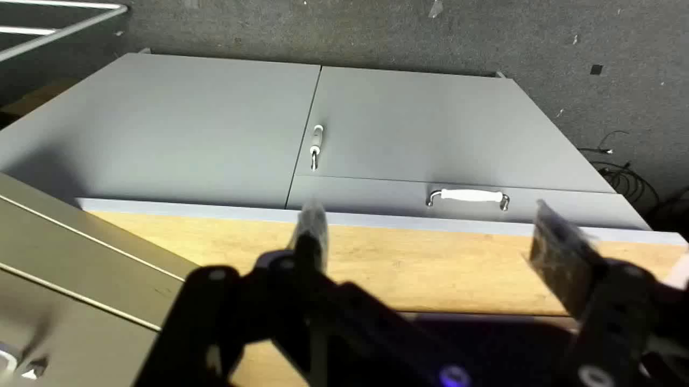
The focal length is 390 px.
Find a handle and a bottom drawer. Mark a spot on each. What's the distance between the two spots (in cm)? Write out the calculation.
Handle: at (470, 195), depth ~ 63.7 cm
Bottom drawer: at (347, 195), depth ~ 63.7 cm
Gap across the image ~ 19.7 cm
Depth gap = 63.7 - 63.7 = 0.0 cm
Distance = sqrt(gap across the image**2 + depth gap**2) = sqrt(19.7**2 + 0.0**2) = 19.7 cm
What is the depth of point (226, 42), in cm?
106.2
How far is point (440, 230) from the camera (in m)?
0.56
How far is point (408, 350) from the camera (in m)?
0.07
